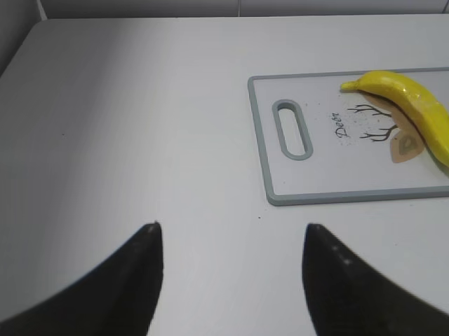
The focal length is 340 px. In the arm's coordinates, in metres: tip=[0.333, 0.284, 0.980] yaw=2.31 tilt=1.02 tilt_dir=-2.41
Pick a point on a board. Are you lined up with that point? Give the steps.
Board: at (266, 150)
Where the gripper would land if lowered vertically: below the image
Gap right in the image ≈ 0.051 m
Gap up in the image ≈ 0.230 m
Image right, in the arm's axes = (cos(yaw), sin(yaw)) = (cos(2.31), sin(2.31)) = (-0.674, 0.739)
Image up, in the arm's axes = (-sin(yaw), cos(yaw)) = (-0.739, -0.674)
Move = gap right × image right + gap up × image up = 0.051 × (-0.674, 0.739) + 0.230 × (-0.739, -0.674) = (-0.204, -0.117) m
New position = tip + move = (0.333, 0.284) + (-0.204, -0.117) = (0.129, 0.167) m
Length of the move = √((-0.204)² + (-0.117)²) = 0.235 m
Lined up (within 0.02 m)? 0.235 ≥ 0.02, so no
